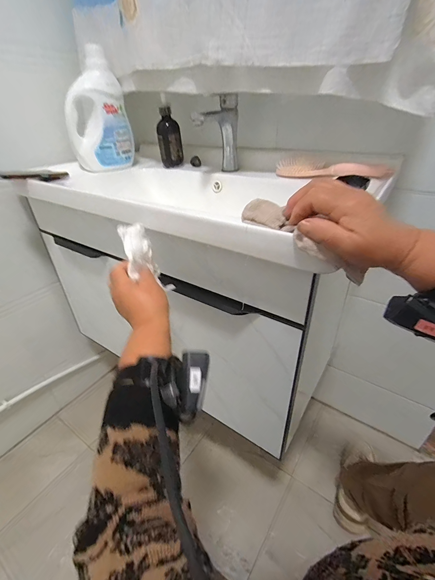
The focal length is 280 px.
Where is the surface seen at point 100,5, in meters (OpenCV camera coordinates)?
(-0.275, -0.671, 0.652)

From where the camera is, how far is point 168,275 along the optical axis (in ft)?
1.698

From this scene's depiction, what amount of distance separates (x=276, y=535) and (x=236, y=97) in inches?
43.28

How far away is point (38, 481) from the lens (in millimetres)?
837

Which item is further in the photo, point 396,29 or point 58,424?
point 58,424

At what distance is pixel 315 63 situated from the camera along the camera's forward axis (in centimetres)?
46.6

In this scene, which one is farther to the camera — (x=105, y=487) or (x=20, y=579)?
(x=20, y=579)

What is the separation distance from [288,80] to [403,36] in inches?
7.25

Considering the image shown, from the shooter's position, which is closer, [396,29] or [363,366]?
[396,29]

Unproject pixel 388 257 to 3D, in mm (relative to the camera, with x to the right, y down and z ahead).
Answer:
(167, -31, 270)

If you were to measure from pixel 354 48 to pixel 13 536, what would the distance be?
1.286m

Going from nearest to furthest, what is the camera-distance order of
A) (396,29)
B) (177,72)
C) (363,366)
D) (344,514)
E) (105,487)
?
(105,487) → (396,29) → (177,72) → (344,514) → (363,366)

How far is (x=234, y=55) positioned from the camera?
0.511 metres

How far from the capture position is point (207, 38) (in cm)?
51.9

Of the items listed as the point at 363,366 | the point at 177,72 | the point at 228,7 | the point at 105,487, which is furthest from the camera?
the point at 363,366

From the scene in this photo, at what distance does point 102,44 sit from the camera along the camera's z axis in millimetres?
700

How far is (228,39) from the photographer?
19.70 inches

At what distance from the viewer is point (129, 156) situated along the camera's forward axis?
803mm

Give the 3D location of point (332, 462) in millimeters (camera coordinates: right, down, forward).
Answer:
(363, 546, 874)

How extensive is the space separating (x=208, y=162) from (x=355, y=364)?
784 mm

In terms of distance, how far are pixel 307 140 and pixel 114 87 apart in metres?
0.510

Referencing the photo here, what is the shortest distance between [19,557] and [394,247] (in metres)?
1.053

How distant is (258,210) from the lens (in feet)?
1.133
